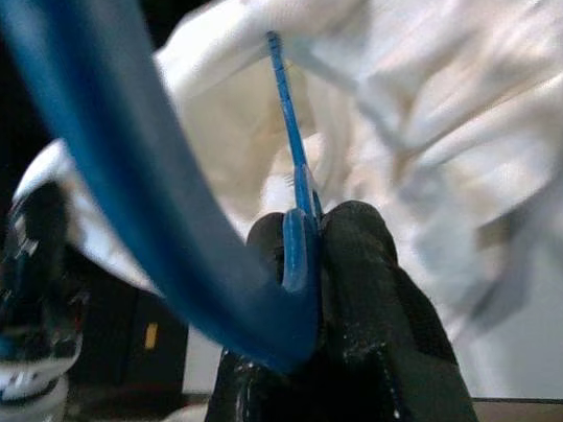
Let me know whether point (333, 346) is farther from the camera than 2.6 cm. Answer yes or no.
Yes
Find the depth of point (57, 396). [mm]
327 mm
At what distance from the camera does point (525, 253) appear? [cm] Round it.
17 cm
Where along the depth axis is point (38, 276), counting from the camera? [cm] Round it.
27 cm
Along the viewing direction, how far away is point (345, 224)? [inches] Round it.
3 in
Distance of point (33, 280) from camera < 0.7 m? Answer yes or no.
Yes
